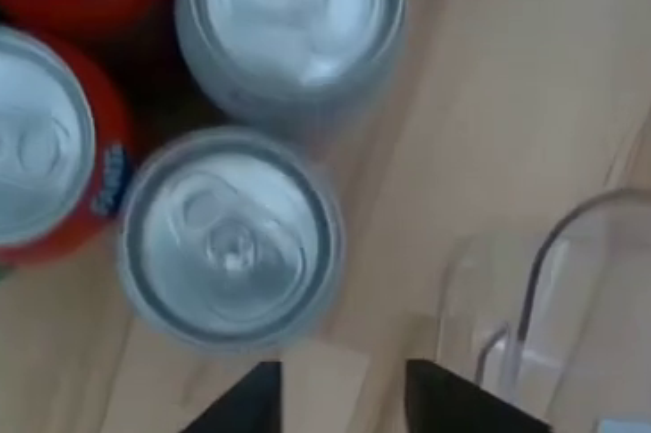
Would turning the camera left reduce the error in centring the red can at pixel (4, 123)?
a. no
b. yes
b
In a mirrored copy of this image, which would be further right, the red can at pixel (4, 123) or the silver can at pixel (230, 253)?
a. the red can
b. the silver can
a
